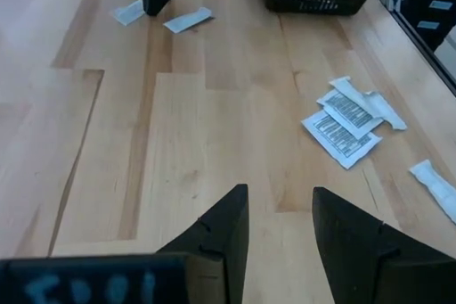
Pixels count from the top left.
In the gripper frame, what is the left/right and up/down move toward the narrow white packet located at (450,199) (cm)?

Go 14.1 cm to the right and 6.0 cm down.

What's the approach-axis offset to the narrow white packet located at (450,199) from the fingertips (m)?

0.103 m along the approach axis.

